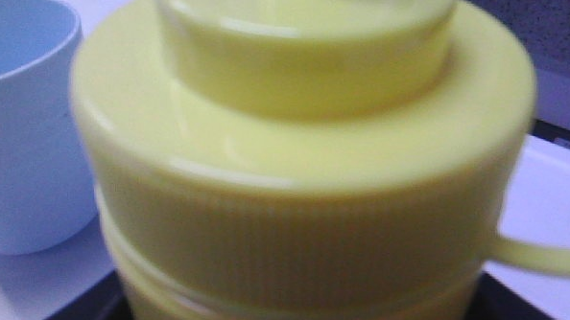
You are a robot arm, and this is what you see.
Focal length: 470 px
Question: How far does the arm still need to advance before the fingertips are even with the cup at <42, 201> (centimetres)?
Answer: 5.7

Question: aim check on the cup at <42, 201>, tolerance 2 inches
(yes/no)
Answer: No.

